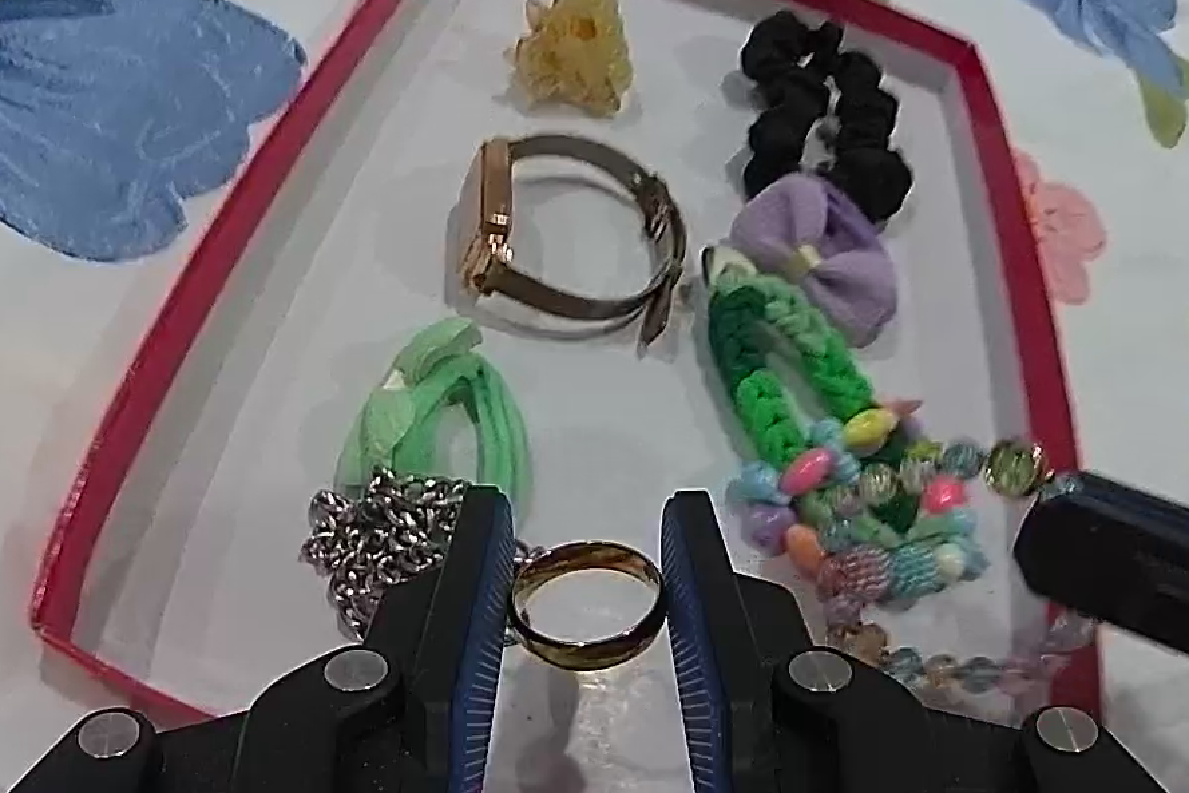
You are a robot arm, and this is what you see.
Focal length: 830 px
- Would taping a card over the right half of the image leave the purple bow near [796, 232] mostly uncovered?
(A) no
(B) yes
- (A)
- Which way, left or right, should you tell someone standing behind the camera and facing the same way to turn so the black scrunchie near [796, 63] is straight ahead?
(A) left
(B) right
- (B)
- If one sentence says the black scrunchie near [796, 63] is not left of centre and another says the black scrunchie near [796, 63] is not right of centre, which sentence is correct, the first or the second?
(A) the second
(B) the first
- (B)
